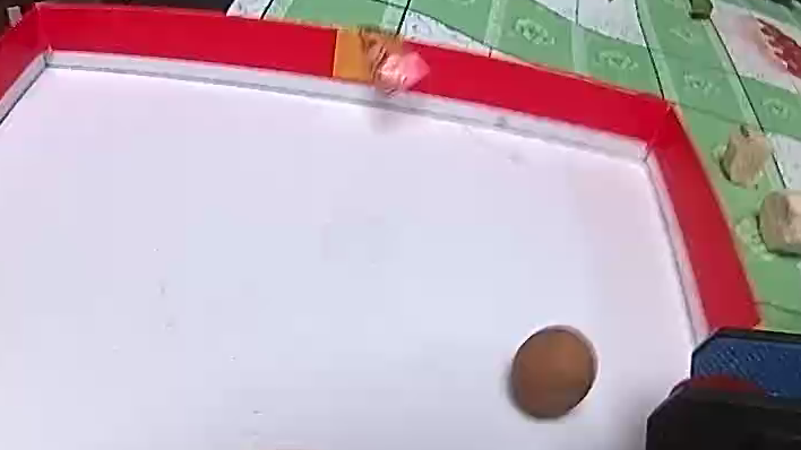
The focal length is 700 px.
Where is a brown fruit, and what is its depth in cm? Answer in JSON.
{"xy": [553, 366], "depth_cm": 15.9}
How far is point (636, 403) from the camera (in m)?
0.18
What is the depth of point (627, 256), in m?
0.21
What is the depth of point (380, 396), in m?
0.17
